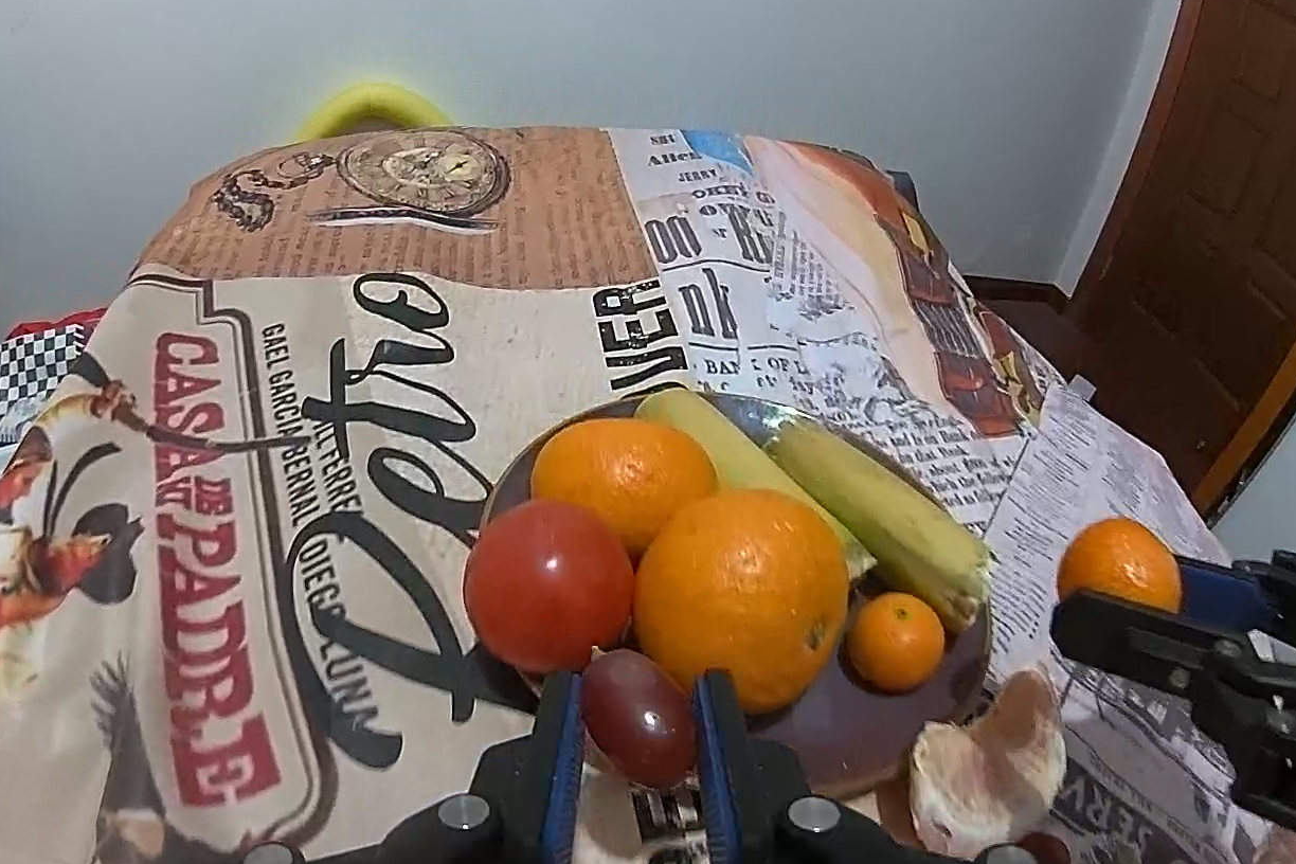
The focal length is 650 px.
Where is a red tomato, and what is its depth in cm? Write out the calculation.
Pixel: (550, 579)
Opposite edges: (480, 640), (613, 532)
Apparent size = √((613 − 480)² + (640 − 532)²) = 171 px
True size ≈ 4.7 cm
Depth = focal length × true size / apparent size = 650 × 4.7 / 171 = 17.9 cm
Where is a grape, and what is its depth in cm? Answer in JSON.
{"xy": [639, 718], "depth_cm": 11.5}
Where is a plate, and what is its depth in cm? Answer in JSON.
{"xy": [850, 732], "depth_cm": 19.6}
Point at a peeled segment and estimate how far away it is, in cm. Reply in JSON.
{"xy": [986, 779], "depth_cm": 17.0}
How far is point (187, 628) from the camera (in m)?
0.191
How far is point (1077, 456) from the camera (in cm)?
32.7
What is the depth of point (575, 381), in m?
0.326
